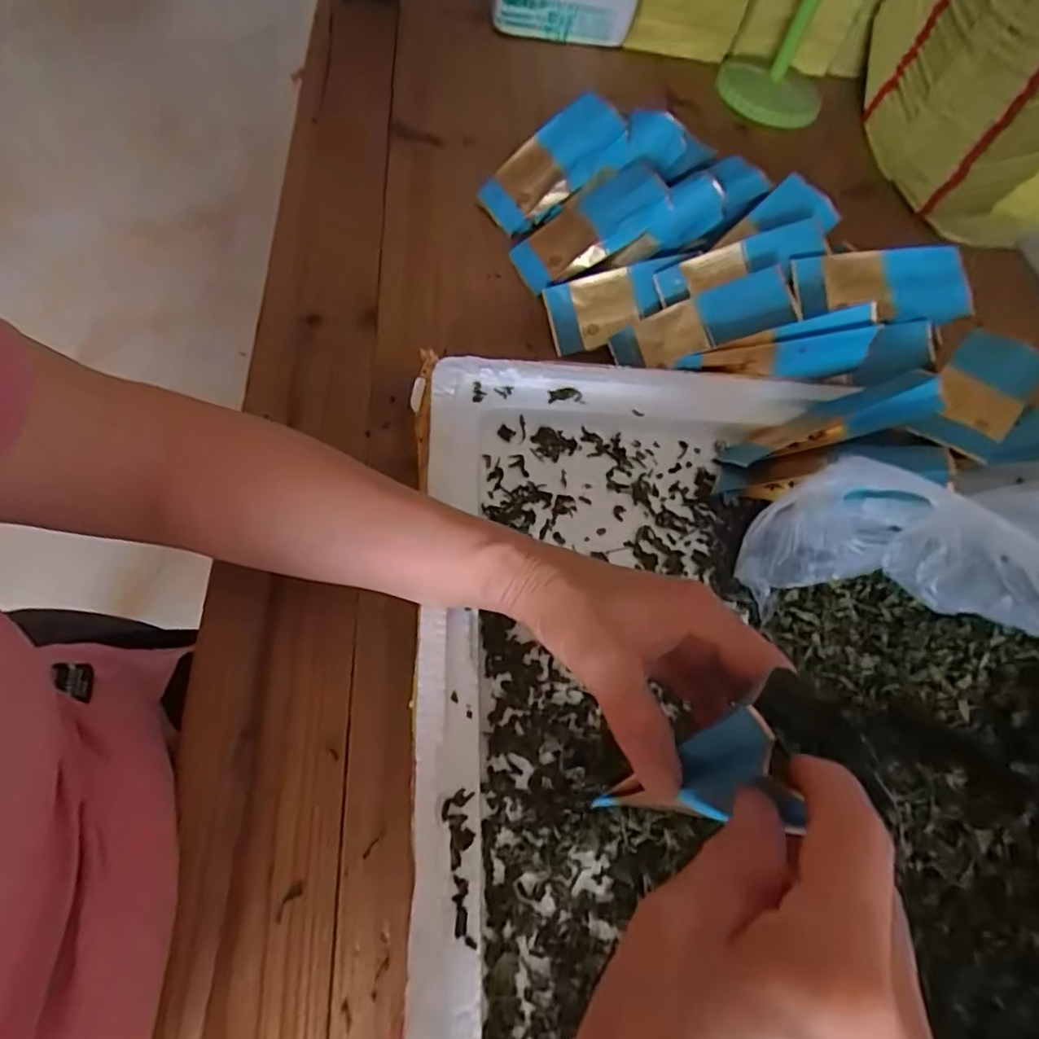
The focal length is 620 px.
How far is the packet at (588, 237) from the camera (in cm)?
49.3
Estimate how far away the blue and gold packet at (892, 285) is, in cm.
45.1
